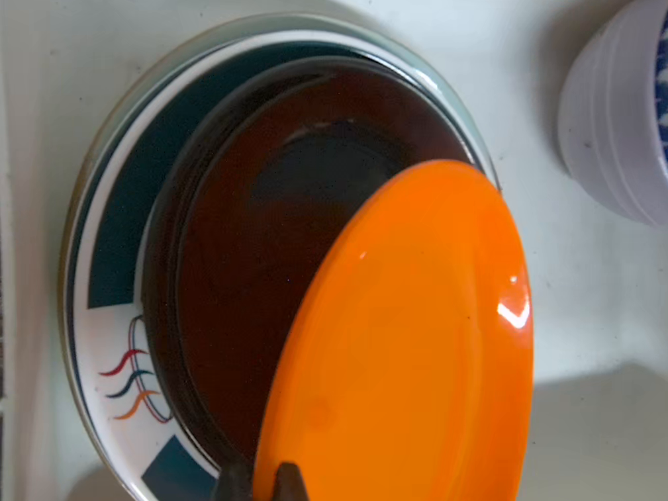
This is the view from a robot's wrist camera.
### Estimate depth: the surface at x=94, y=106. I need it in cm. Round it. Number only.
15

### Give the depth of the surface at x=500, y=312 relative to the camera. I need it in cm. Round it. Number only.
18

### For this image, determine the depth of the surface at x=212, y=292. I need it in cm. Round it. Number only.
14

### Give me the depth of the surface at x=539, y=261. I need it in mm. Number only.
275

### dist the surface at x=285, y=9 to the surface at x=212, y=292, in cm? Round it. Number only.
12

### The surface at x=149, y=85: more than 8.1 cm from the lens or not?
Yes.

